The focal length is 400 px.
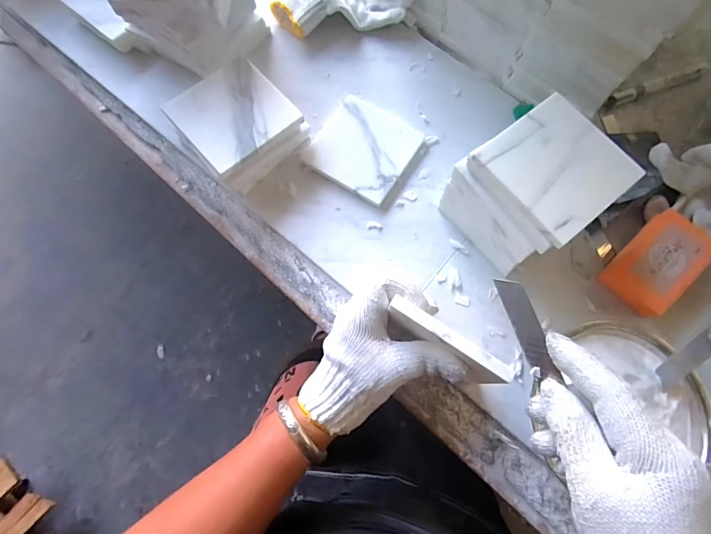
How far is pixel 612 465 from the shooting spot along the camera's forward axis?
0.216 meters

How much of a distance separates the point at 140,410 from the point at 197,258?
46.0cm

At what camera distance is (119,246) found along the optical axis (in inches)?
51.23

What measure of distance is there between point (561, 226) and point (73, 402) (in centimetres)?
138.1

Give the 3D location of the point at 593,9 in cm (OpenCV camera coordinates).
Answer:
(21.7, -23.4, 34.7)

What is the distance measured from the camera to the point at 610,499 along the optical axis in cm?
20.5

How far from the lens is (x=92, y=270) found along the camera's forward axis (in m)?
1.287

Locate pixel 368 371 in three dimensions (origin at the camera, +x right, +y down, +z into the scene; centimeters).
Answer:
(1.1, 7.9, 31.1)

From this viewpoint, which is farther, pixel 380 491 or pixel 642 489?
pixel 380 491

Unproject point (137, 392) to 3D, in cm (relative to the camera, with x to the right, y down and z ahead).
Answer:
(-62.1, 35.7, 120.0)

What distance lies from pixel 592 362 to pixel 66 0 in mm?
642

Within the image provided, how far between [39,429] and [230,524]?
1.228 m

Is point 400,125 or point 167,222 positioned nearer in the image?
point 400,125

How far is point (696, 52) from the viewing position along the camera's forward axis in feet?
1.638

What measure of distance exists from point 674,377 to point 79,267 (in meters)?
1.480

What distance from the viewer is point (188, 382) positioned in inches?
48.21

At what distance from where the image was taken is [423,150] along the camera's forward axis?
44.4 centimetres

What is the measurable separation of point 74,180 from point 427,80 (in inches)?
53.75

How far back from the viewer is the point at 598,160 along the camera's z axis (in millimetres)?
310

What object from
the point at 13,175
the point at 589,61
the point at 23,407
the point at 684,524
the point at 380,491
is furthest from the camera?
the point at 13,175

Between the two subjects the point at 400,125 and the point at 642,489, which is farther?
the point at 400,125

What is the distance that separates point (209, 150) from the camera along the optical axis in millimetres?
389

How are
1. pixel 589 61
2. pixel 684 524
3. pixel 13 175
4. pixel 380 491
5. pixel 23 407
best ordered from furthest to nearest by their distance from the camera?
pixel 13 175, pixel 23 407, pixel 380 491, pixel 589 61, pixel 684 524
